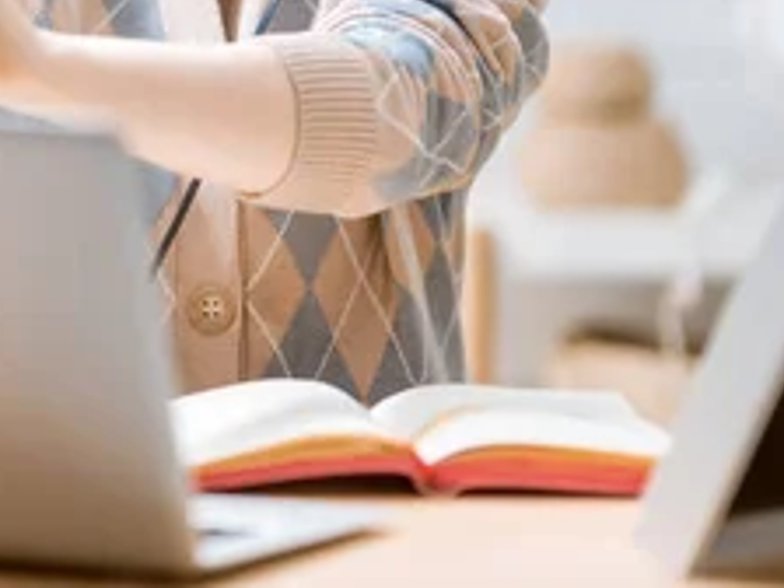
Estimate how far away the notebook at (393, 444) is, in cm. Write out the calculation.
Edge pixels: (177, 435), (667, 444)
Real size ≈ 22.8 cm
Size in pixels = √((667 - 177)² + (444 - 435)²) = 490 px
Focal length ≈ 5070 px
Distance = focal length · real size / size in pixels = 5070 · 22.8 / 490 = 235.9 cm
